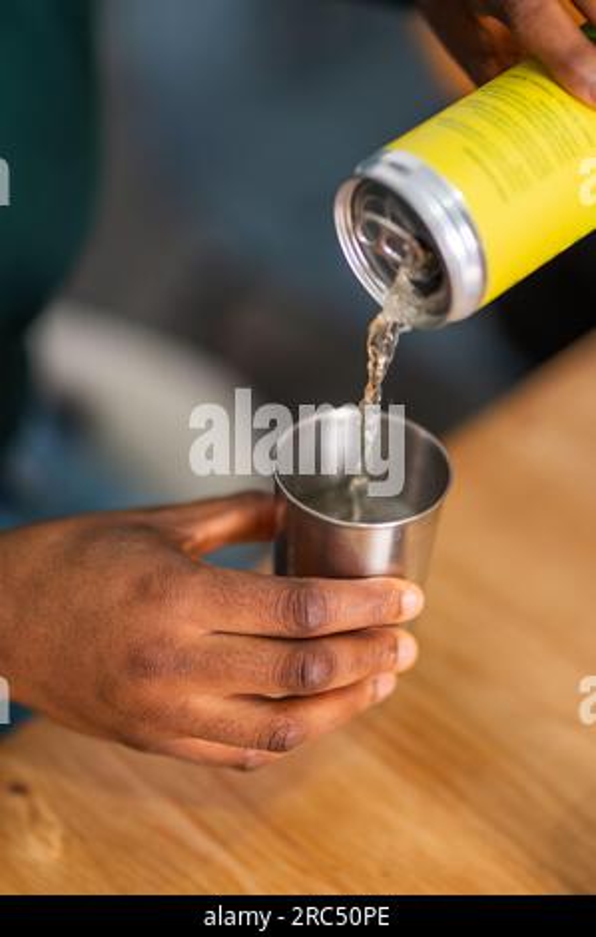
(1) open gripper how much for the stainless steel cup at (381, 517)? Tell me briefly.
Solution: Around 68 mm across.
(2) Tell me if the can lid would slide into a 31 mm opening without touching the sides.
Solution: no
(3) Tell me how far into the scene the can lid sits, measured from the camera. Tell me briefly.
Solution: 630 mm or so.
(4) From this vantage point, how far off is the stainless steel cup at (381, 517)? Tell me briefly.
Solution: Its depth is about 729 mm.
(5) How far off is the can lid at (411, 236) from the stainless steel cup at (381, 517)? Tell me briefly.
Solution: Somewhere around 142 mm.
